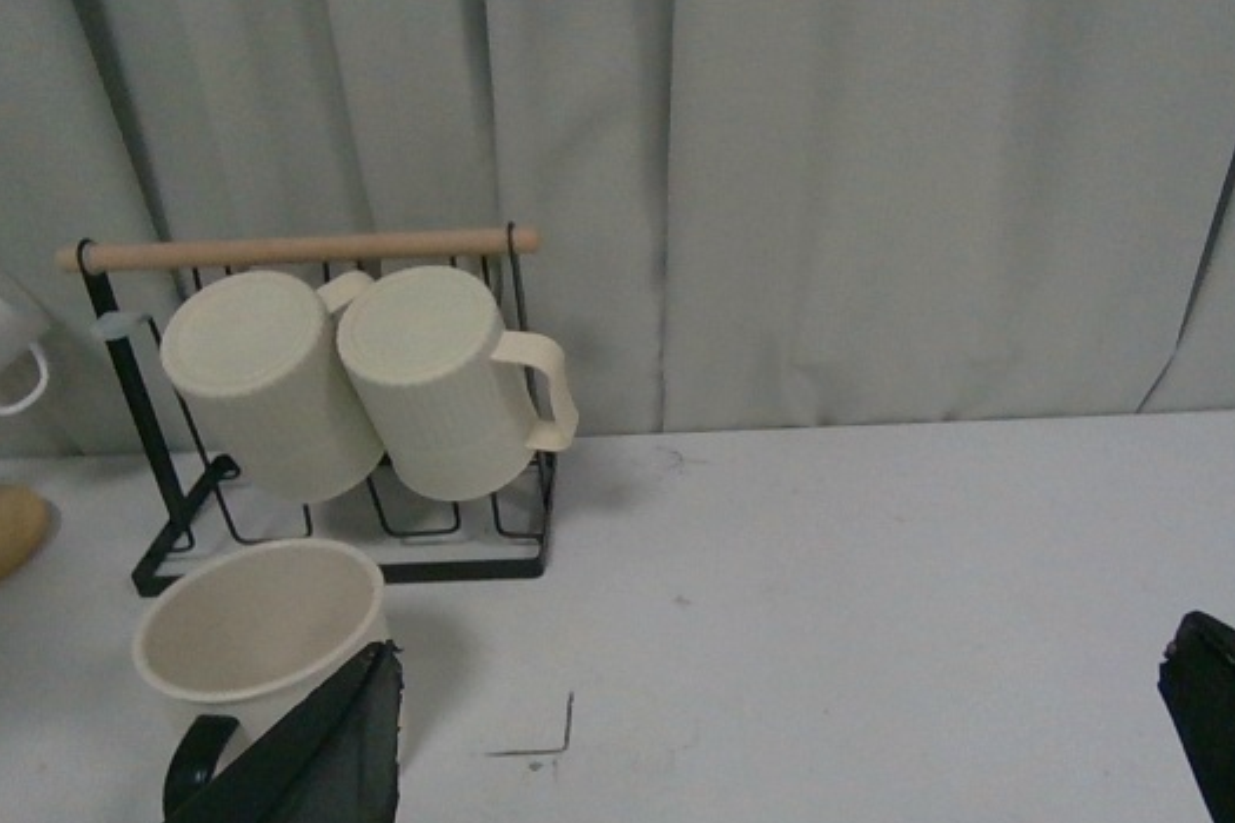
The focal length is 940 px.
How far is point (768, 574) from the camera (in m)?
0.511
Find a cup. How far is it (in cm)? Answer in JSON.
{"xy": [257, 624], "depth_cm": 40.9}
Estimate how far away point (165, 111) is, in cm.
50.9
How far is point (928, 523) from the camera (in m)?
0.548
